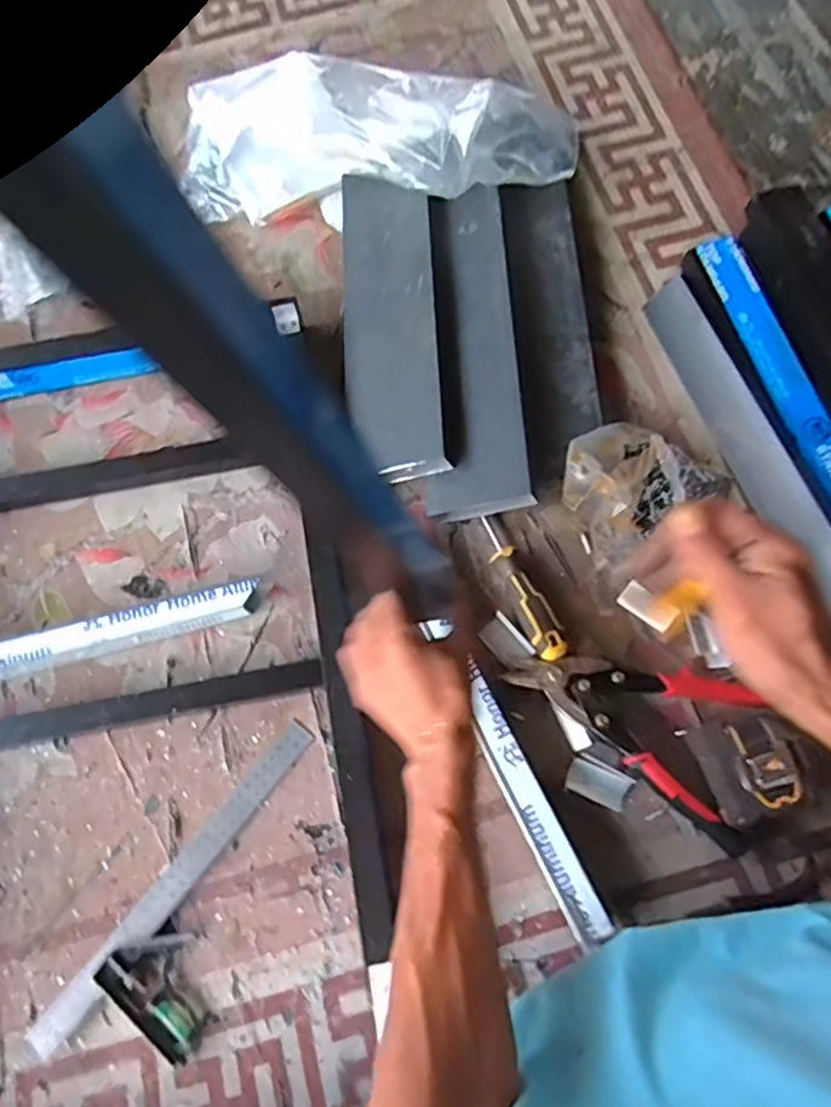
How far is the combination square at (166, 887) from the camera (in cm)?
54.5
